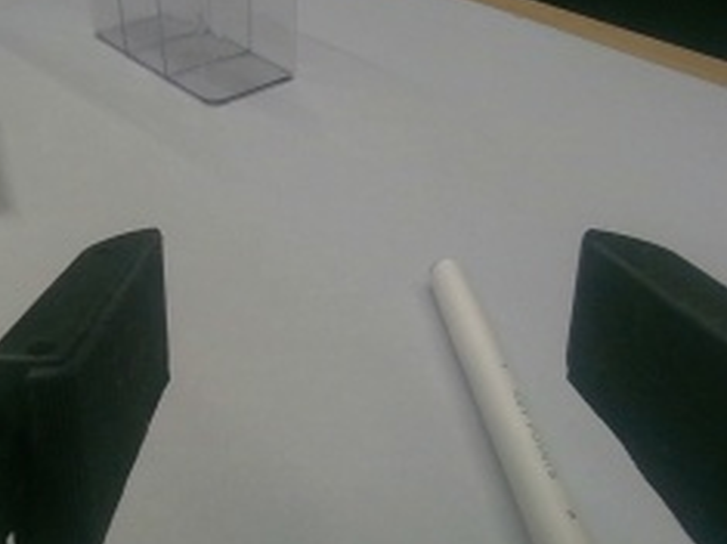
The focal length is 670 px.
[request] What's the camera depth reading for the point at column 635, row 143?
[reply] It's roughly 34.5 centimetres from the lens.
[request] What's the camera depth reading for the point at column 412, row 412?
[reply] It's roughly 20.3 centimetres from the lens.
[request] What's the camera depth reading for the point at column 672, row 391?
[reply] It's roughly 8.4 centimetres from the lens.
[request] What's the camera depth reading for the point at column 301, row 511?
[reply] It's roughly 17.5 centimetres from the lens.
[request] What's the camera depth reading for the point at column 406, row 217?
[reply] It's roughly 27.7 centimetres from the lens.
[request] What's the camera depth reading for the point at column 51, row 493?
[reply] It's roughly 6.5 centimetres from the lens.
